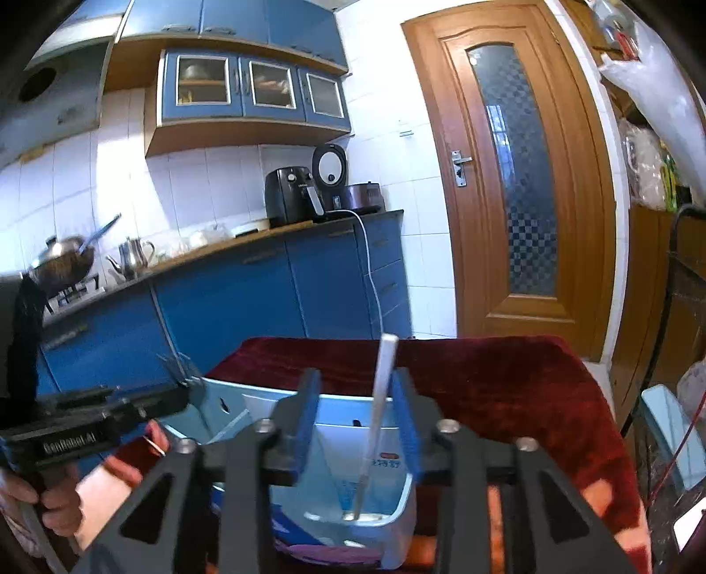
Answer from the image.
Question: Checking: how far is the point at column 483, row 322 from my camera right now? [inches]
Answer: 51.2 in

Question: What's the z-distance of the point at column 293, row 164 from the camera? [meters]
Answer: 1.422 m

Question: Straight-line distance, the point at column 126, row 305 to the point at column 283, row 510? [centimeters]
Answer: 69.5 cm

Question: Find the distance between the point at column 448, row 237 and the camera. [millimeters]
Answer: 1310 mm

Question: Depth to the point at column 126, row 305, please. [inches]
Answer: 19.8 in

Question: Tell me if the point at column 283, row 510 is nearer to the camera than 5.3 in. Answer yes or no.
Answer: yes

